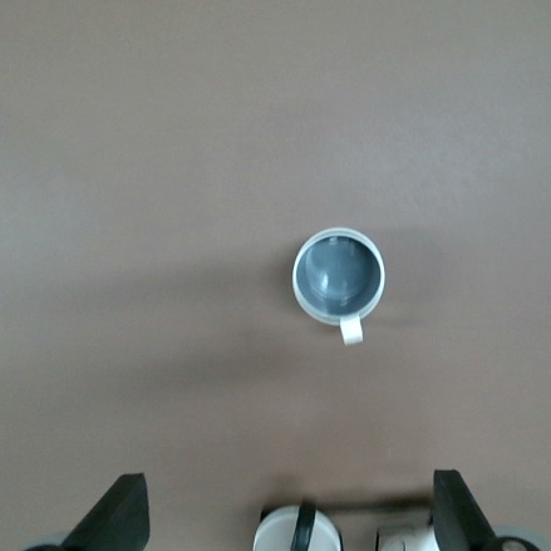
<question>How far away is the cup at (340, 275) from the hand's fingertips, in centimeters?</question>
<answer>The distance from the fingertips to the cup at (340, 275) is 36.5 cm.</answer>
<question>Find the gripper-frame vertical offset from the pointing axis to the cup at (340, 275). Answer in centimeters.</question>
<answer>For the arm to point straight at the cup at (340, 275), its up/down shift in the tool frame is 4.8 cm up.</answer>
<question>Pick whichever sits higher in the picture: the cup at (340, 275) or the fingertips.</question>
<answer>The cup at (340, 275) is higher in the picture.</answer>
